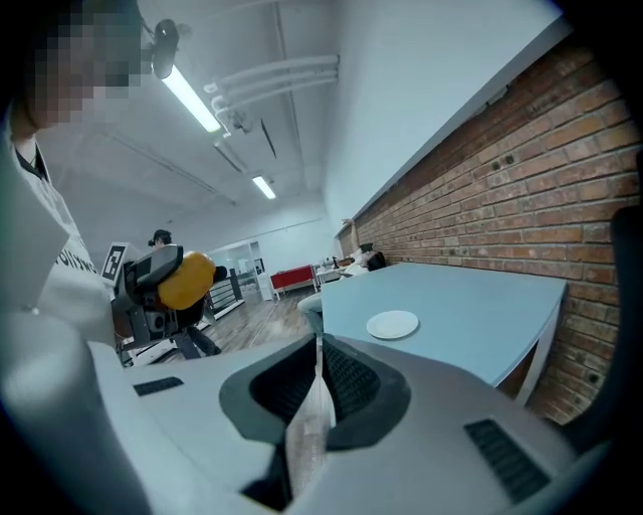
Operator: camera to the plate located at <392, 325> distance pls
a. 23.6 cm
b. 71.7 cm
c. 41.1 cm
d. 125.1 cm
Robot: c
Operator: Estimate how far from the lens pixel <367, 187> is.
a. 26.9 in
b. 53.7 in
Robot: b
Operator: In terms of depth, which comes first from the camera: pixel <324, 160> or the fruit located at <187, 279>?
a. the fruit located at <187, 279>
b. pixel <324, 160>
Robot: a
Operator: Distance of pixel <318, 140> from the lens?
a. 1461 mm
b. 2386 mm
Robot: b
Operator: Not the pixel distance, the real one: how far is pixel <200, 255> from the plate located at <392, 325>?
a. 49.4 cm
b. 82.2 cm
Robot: a
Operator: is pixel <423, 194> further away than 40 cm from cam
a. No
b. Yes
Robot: b
